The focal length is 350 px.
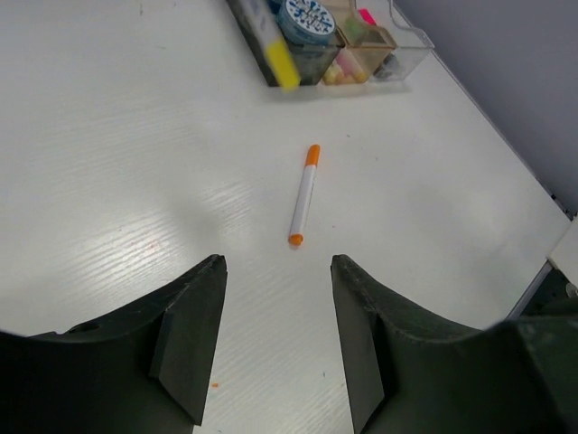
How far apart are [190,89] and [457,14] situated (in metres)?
0.521

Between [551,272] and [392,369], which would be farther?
[551,272]

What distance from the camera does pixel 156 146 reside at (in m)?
0.321

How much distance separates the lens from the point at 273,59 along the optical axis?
15.38 inches

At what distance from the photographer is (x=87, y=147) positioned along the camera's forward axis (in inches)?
11.59

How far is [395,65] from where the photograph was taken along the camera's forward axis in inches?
19.08

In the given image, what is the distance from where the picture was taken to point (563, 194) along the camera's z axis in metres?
0.608

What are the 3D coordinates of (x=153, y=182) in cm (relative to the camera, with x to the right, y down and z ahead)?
(-12.0, -3.5, 30.5)

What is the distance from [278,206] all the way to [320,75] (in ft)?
0.629

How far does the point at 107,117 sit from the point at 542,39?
2.072 ft

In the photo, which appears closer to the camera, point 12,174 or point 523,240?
point 12,174

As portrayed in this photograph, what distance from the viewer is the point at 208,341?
0.119 meters

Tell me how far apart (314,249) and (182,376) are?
0.257 m

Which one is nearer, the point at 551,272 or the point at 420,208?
the point at 420,208

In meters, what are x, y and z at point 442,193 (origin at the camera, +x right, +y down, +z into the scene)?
(0.199, -0.038, 0.462)

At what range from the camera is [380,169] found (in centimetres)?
43.1

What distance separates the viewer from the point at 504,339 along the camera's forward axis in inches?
1.35

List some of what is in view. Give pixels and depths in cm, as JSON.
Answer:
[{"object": "trays", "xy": [408, 48], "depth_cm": 45.8}, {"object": "orange pen", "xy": [304, 193], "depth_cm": 35.6}]
